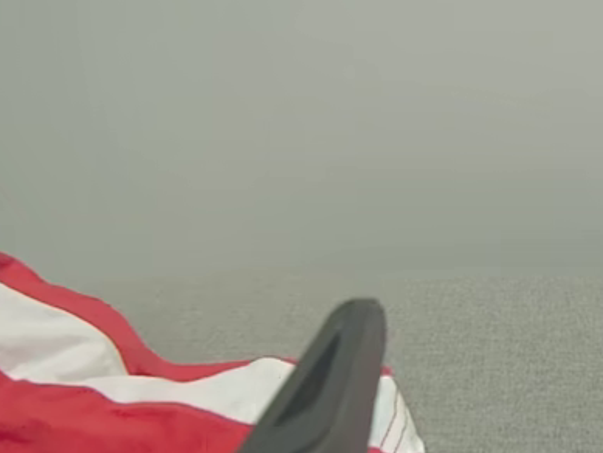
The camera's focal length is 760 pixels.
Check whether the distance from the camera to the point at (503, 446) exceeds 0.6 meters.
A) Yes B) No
B
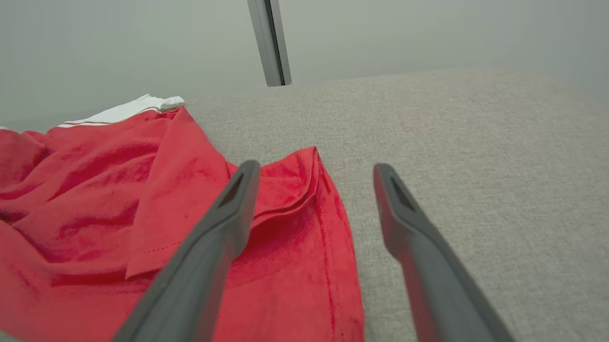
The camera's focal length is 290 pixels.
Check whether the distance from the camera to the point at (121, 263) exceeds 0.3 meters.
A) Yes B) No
B
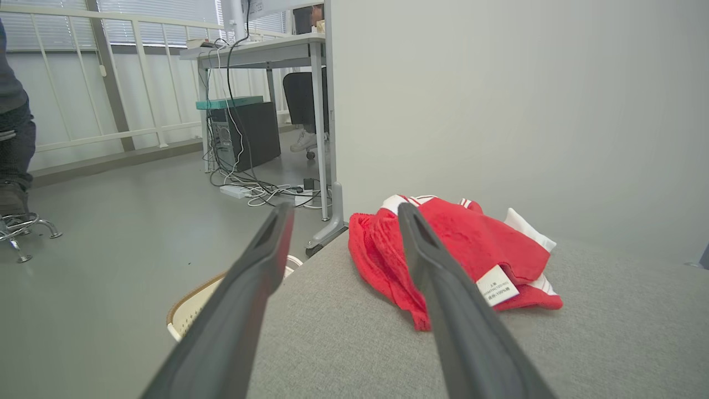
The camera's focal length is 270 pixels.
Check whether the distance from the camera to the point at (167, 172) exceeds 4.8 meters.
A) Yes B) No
B
